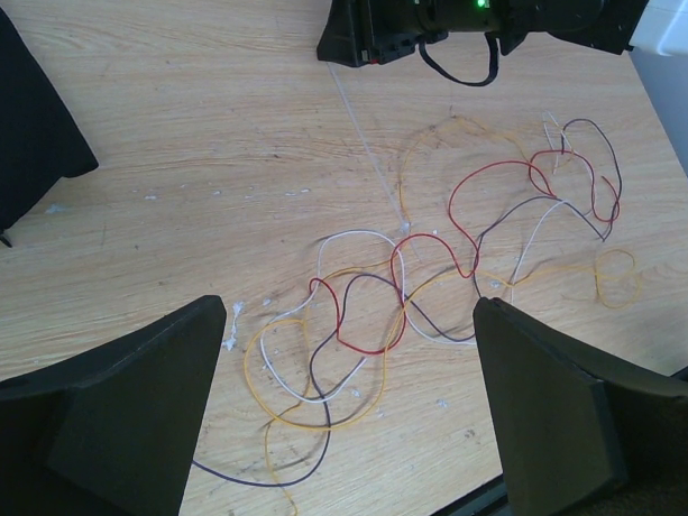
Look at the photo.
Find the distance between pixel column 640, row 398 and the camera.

Approx. 6.3 centimetres.

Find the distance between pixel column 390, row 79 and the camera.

Approx. 48.7 centimetres.

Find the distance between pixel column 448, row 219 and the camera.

Approx. 46.2 centimetres.

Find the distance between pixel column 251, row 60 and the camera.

Approx. 42.5 centimetres.

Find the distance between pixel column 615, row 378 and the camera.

Approx. 7.6 centimetres.

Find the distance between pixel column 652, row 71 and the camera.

Approx. 73.6 centimetres.

